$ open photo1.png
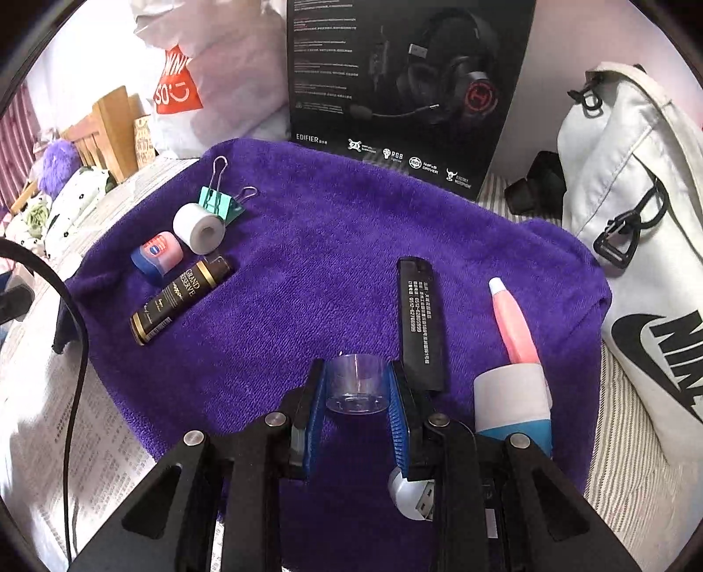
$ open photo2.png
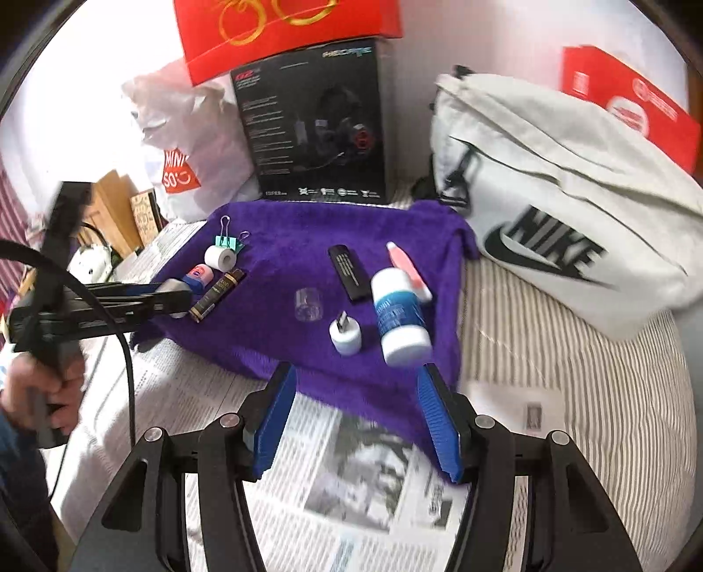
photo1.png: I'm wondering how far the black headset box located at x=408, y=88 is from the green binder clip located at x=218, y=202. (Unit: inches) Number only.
6.9
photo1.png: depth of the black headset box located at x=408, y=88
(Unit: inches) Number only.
6.6
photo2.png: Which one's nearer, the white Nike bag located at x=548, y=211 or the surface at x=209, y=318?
white Nike bag located at x=548, y=211
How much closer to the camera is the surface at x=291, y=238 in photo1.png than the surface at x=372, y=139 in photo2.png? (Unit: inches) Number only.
4.6
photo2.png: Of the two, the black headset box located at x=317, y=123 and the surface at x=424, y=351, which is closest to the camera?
surface at x=424, y=351
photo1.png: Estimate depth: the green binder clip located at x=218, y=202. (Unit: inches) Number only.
6.8
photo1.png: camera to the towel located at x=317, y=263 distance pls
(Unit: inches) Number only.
6.5
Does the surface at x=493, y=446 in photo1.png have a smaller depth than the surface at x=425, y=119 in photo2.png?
Yes.
